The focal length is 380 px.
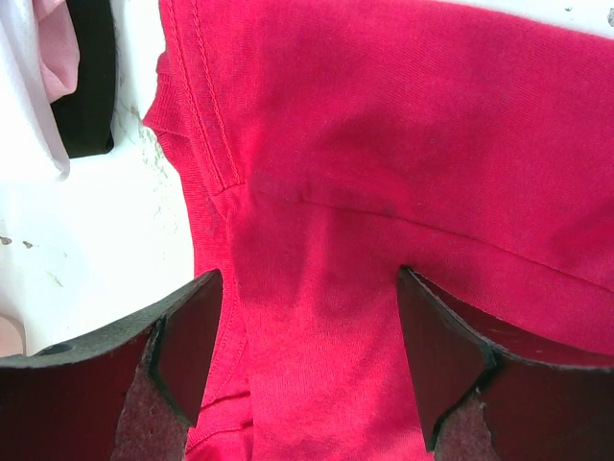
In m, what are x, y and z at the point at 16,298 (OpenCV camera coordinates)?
(-0.160, 0.036, 0.200)

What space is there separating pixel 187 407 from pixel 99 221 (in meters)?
0.107

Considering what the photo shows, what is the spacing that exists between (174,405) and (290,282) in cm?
6.7

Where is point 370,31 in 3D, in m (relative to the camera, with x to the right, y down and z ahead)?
(0.019, -0.065, 0.121)

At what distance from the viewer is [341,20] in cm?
12.2

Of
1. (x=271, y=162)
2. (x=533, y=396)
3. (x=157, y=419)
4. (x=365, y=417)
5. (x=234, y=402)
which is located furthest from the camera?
(x=234, y=402)

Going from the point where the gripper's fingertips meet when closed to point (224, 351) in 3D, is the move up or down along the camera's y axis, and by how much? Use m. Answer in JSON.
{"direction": "down", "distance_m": 0.038}

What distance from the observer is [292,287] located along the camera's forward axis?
0.154 m

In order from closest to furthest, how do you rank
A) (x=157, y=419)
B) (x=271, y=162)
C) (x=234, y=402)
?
1. (x=157, y=419)
2. (x=271, y=162)
3. (x=234, y=402)

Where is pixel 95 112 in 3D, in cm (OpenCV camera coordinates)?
(-8.5, -4.7, 14.5)

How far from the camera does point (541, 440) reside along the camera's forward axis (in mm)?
60

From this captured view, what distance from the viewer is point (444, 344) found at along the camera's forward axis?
0.316 feet

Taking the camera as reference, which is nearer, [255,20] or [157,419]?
[157,419]

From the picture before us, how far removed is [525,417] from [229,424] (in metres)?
0.167

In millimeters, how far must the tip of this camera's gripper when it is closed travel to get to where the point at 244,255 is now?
27

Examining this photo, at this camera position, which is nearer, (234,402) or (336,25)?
(336,25)

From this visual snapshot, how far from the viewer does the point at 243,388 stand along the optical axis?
0.182m

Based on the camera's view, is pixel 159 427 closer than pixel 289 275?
Yes

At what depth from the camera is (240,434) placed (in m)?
0.192

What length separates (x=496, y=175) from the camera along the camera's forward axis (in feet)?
0.414

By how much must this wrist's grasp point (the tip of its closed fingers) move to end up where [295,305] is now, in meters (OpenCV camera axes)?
(-0.005, 0.012, 0.006)

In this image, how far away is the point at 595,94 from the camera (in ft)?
0.381

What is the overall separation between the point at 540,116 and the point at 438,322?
0.247ft

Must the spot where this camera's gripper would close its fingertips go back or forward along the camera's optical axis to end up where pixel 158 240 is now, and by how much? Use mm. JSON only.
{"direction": "forward", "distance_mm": 21}

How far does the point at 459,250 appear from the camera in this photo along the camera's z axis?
0.444 feet

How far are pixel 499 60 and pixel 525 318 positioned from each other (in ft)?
0.293

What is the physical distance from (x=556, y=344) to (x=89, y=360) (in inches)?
3.58
